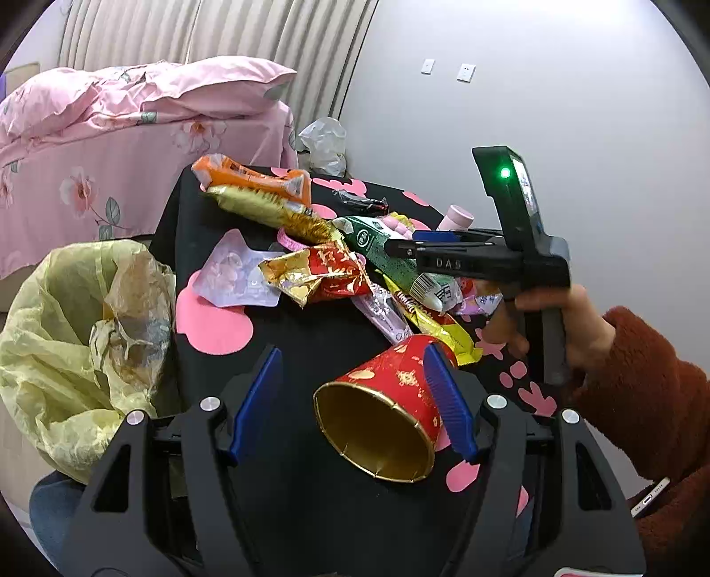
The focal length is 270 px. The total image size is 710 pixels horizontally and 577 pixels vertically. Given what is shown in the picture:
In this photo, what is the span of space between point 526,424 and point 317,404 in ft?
0.361

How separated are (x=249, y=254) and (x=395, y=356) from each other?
17.0cm

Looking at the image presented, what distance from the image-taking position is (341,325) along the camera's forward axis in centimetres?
22.8

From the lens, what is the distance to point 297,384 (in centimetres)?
17.3

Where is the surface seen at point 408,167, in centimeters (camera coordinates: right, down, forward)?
(29.6, -60.2, 130.6)

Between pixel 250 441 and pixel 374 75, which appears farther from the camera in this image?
pixel 374 75

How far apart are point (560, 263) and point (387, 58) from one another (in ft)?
6.240

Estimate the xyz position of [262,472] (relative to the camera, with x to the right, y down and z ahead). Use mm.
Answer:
(-50, 105, 119)

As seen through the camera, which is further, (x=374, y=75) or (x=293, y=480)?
(x=374, y=75)

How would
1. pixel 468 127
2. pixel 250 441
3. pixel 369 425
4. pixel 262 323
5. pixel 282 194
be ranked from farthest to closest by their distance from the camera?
pixel 468 127, pixel 282 194, pixel 262 323, pixel 369 425, pixel 250 441

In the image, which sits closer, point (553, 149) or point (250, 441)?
point (250, 441)

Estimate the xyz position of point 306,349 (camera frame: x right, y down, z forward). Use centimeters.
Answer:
(-3.3, 4.9, 19.7)

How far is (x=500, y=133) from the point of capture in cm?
77.6

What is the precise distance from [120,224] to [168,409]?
21.04 inches

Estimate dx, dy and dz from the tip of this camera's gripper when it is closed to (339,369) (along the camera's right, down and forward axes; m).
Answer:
(-0.009, 0.028, 0.063)

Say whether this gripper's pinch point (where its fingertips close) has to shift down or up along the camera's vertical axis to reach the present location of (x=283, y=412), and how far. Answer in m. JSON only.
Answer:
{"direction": "down", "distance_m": 0.045}

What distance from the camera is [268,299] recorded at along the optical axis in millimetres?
213

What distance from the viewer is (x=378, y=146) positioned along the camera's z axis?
1551mm

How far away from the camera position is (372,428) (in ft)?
0.491

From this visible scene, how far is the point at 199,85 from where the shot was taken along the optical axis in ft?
1.115

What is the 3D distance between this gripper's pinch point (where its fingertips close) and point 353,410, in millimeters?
46

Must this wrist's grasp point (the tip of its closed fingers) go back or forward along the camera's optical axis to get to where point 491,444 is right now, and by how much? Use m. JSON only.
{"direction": "back", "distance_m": 0.071}

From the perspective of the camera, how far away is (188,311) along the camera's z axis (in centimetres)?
18.0

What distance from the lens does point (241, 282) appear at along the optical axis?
21.9cm

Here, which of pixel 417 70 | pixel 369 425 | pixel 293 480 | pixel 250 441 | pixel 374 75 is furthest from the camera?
pixel 374 75

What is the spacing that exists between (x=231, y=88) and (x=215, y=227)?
0.312 meters
